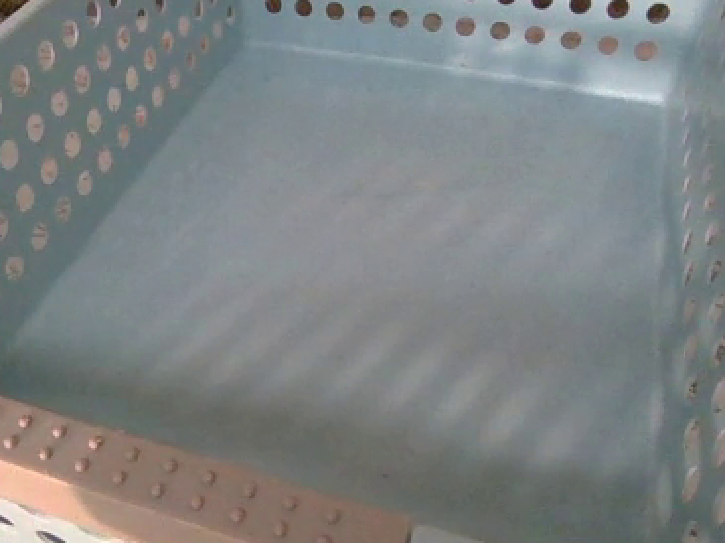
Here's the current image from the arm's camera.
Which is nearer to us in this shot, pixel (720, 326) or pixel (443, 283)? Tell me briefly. That would be pixel (720, 326).
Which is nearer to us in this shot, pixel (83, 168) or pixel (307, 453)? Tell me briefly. That would be pixel (307, 453).
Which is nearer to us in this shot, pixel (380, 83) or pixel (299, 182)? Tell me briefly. That would be pixel (299, 182).
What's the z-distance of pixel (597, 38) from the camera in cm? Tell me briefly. Depth: 33.9cm.
